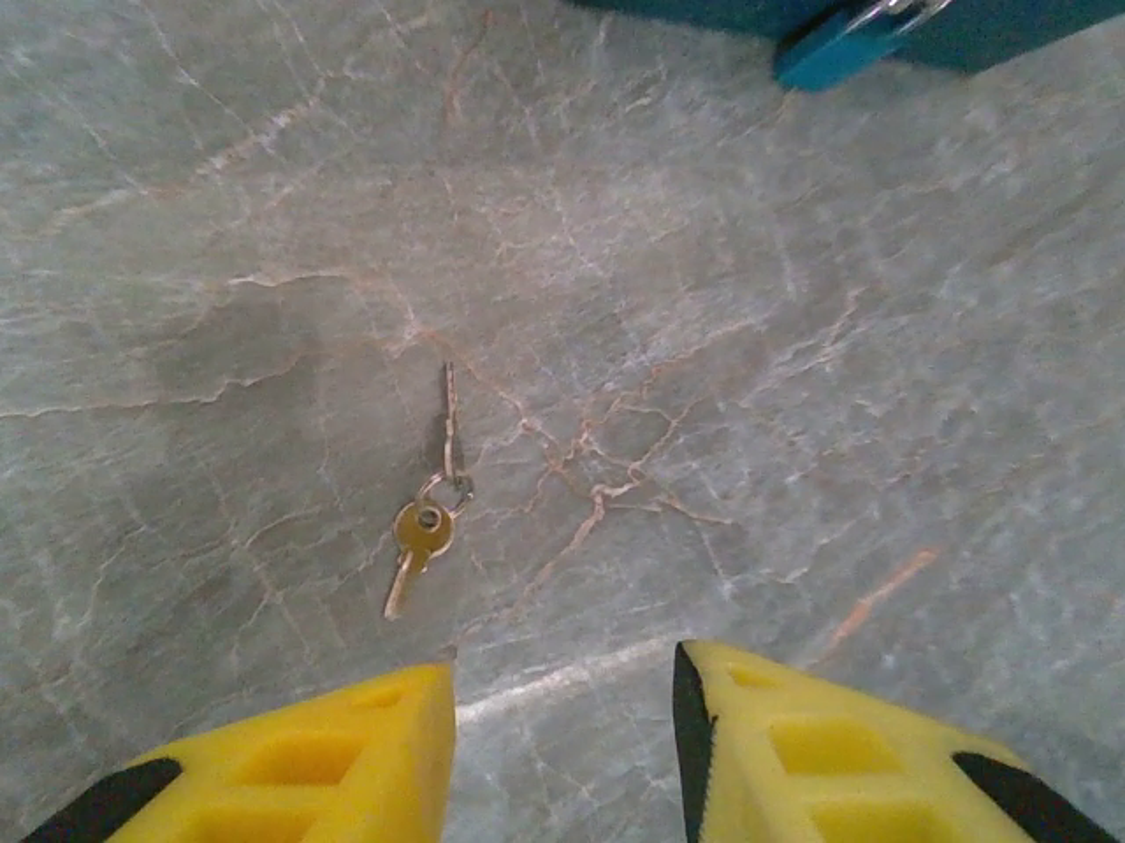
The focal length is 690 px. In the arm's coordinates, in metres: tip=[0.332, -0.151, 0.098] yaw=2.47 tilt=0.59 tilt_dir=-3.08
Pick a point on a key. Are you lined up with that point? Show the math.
Key: pixel (420, 529)
Spot straight below the gripper: (413, 547)
Error right in the image ≈ 0.002 m
Error up in the image ≈ 0.004 m
Image right, in the arm's axes = (cos(yaw), sin(yaw)) = (cos(2.47), sin(2.47)) = (-0.783, 0.622)
Image up, in the arm's axes = (-sin(yaw), cos(yaw)) = (-0.622, -0.783)
Move = error right × image right + error up × image up = 0.002 × (-0.783, 0.622) + 0.004 × (-0.622, -0.783) = (-0.004, -0.002) m
New position = tip + move = (0.332, -0.151) + (-0.004, -0.002) = (0.328, -0.153) m
Length of the move = √((-0.004)² + (-0.002)²) = 0.004 m
Lined up (within 0.02 m)? 0.004 < 0.02, so yes
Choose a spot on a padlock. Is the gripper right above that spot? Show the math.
Padlock: pixel (841, 39)
Spot straight below the gripper: (413, 547)
Error right in the image ≈ 0.108 m
Error up in the image ≈ 0.127 m
Image right, in the arm's axes = (cos(yaw), sin(yaw)) = (cos(2.47), sin(2.47)) = (-0.783, 0.622)
Image up, in the arm's axes = (-sin(yaw), cos(yaw)) = (-0.622, -0.783)
Move = error right × image right + error up × image up = 0.108 × (-0.783, 0.622) + 0.127 × (-0.622, -0.783) = (-0.164, -0.032) m
New position = tip + move = (0.332, -0.151) + (-0.164, -0.032) = (0.168, -0.183) m
Length of the move = √((-0.164)² + (-0.032)²) = 0.167 m
Lined up (within 0.02 m)? 0.167 ≥ 0.02, so no
